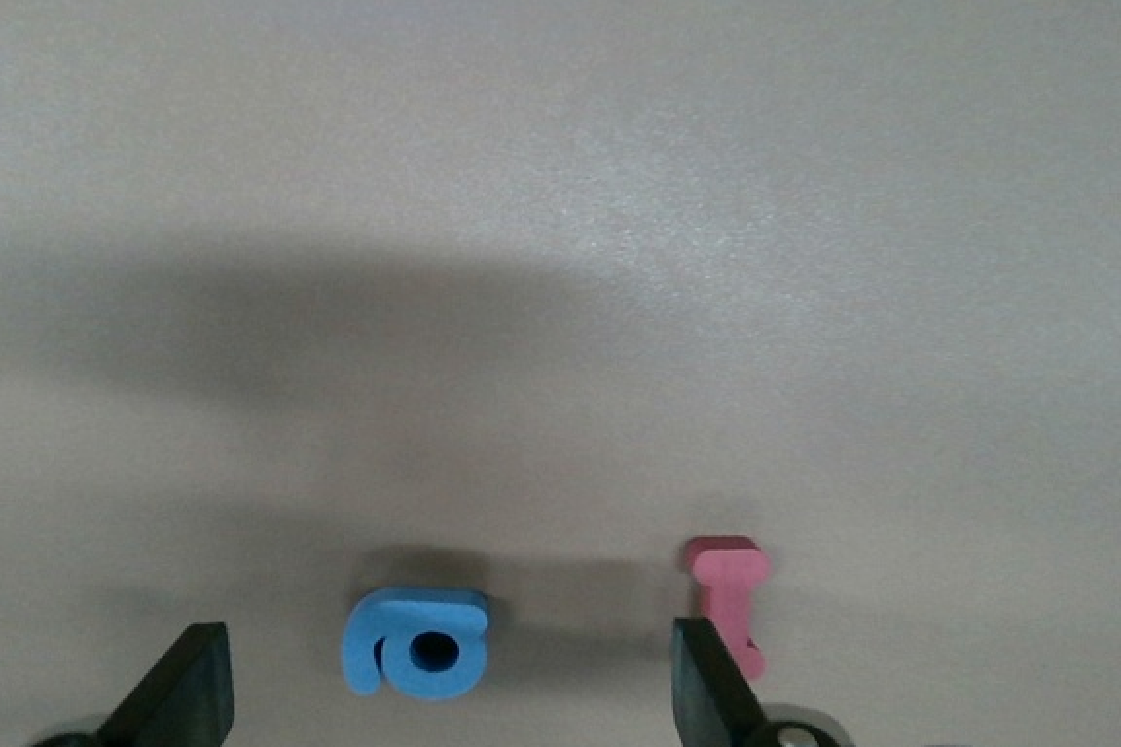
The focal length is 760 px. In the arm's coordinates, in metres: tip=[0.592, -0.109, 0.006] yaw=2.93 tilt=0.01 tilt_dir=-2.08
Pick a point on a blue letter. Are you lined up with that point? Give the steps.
Blue letter: at (423, 640)
Spot straight below the gripper: (453, 627)
Error right in the picture ≈ -0.007 m
Error up in the picture ≈ -0.006 m
Picture right, in the arm's axes = (cos(yaw), sin(yaw)) = (cos(2.93), sin(2.93)) = (-0.978, 0.210)
Picture up, in the arm's axes = (-sin(yaw), cos(yaw)) = (-0.210, -0.978)
Move = error right × picture right + error up × picture up = -0.007 × (-0.978, 0.210) + (-0.006) × (-0.210, -0.978) = (0.008, 0.004) m
New position = tip + move = (0.592, -0.109) + (0.008, 0.004) = (0.600, -0.105) m
Distance to move = √(0.008² + 0.004²) = 0.009 m
Lined up (within 0.02 m)? 0.009 < 0.02, so yes
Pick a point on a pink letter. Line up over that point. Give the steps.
Pink letter: at (730, 604)
Spot straight below the gripper: (453, 627)
Error right in the picture ≈ 0.061 m
Error up in the picture ≈ 0.005 m
Picture right, in the arm's axes = (cos(yaw), sin(yaw)) = (cos(2.93), sin(2.93)) = (-0.978, 0.210)
Picture up, in the arm's axes = (-sin(yaw), cos(yaw)) = (-0.210, -0.978)
Move = error right × picture right + error up × picture up = 0.061 × (-0.978, 0.210) + 0.005 × (-0.210, -0.978) = (-0.061, 0.008) m
New position = tip + move = (0.592, -0.109) + (-0.061, 0.008) = (0.531, -0.101) m
Distance to move = √((-0.061)² + 0.008²) = 0.062 m
Already lined up (within 0.02 m)? 0.062 ≥ 0.02, so no
